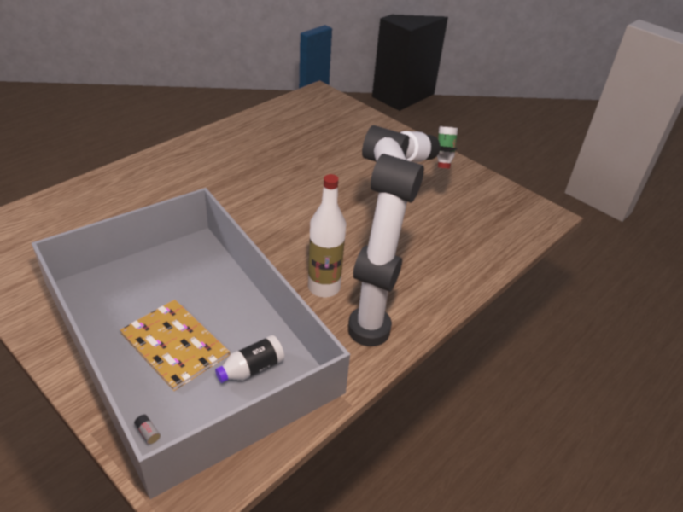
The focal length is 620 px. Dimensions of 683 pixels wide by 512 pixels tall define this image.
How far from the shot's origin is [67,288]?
137.8cm

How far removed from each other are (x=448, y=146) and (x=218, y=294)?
631mm

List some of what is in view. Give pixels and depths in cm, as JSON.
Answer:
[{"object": "book", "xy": [174, 344], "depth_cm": 126.6}, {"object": "bottle", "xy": [446, 141], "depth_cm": 144.8}, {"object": "battery", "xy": [147, 429], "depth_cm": 110.2}]

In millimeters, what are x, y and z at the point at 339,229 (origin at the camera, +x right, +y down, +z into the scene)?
(-4, -54, 1296)

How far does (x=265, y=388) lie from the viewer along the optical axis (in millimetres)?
1214

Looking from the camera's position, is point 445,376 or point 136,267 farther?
point 445,376

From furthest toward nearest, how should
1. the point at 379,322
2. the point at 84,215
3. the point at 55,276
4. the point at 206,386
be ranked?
1. the point at 84,215
2. the point at 55,276
3. the point at 379,322
4. the point at 206,386

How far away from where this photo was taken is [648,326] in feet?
8.619

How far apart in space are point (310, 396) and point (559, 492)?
1.286 m

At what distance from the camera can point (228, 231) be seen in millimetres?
1446

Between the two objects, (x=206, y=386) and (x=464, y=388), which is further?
(x=464, y=388)

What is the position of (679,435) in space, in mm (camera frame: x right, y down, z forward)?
(1212, 645, 2231)

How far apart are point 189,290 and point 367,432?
3.366ft

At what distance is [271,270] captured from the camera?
4.270 ft

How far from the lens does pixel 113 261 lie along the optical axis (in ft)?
4.763

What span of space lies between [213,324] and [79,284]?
32.7 cm

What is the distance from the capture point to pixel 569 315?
2645mm

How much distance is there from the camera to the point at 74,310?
4.373 feet
